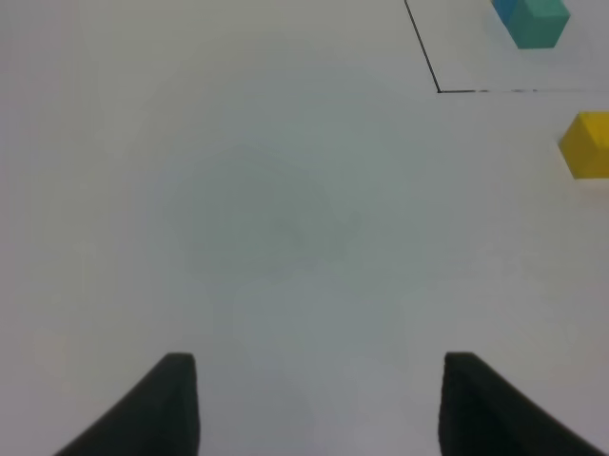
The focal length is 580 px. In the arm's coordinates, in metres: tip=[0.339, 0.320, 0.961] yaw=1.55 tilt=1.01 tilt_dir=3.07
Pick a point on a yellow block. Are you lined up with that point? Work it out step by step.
Yellow block: pixel (584, 144)
Where the gripper would land if it went straight down: below the image
Gap right in the image ~ 0.238 m
Gap up in the image ~ 0.279 m
Image right, in the arm's axes = (cos(yaw), sin(yaw)) = (cos(1.55), sin(1.55)) = (0.021, 1.000)
Image up, in the arm's axes = (-sin(yaw), cos(yaw)) = (-1.000, 0.021)
Move = gap right * image right + gap up * image up = 0.238 * (0.021, 1.000) + 0.279 * (-1.000, 0.021) = (-0.274, 0.244) m
Goal = tip + move = (0.339, 0.320) + (-0.274, 0.244) = (0.065, 0.564) m
Distance to move = sqrt((-0.274)**2 + 0.244**2) = 0.367 m
Lined up (within 0.02 m)? 0.367 >= 0.02, so no
